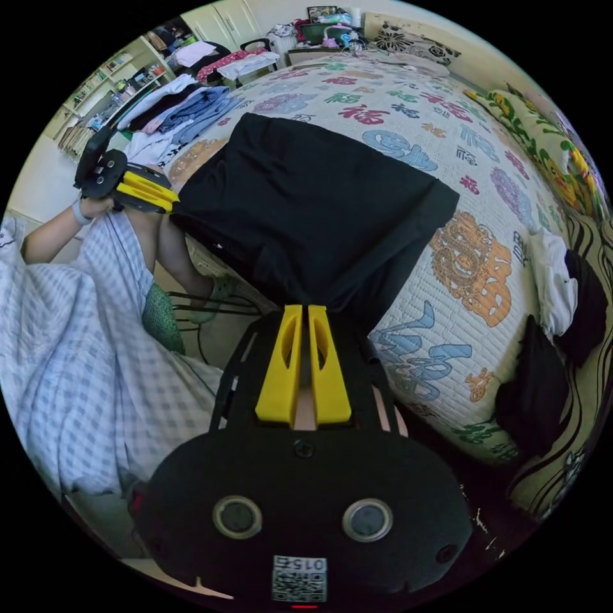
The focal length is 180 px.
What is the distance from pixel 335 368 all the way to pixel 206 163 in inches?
19.29

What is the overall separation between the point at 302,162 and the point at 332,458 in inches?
14.86

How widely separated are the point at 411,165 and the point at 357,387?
37.4 cm

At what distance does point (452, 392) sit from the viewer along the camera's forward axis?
203 millimetres

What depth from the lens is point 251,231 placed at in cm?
26.2

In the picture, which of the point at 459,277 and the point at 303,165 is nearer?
the point at 459,277

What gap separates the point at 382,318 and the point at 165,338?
0.370 meters

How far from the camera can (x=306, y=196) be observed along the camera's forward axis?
249mm

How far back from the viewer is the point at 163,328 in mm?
273

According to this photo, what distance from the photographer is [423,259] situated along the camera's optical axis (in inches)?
8.39

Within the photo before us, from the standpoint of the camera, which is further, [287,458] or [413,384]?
[413,384]

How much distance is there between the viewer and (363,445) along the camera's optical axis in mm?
45

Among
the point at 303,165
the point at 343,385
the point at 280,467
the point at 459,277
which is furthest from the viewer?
the point at 303,165

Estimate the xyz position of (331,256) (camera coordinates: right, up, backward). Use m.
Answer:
(0.031, 0.074, -0.235)

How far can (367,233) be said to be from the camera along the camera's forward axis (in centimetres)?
22.8

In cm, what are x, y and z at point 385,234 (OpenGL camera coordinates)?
(10.7, 10.6, -22.1)

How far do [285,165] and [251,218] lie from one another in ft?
0.405

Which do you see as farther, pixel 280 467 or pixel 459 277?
pixel 459 277

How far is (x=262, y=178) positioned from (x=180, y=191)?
8.67 inches

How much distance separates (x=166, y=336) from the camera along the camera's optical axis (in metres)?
0.273

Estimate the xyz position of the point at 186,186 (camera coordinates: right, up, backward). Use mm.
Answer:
(-280, 285, -297)

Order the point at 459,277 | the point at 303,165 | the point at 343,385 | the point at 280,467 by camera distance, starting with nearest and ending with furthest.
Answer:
1. the point at 280,467
2. the point at 343,385
3. the point at 459,277
4. the point at 303,165

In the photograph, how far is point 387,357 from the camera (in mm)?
232
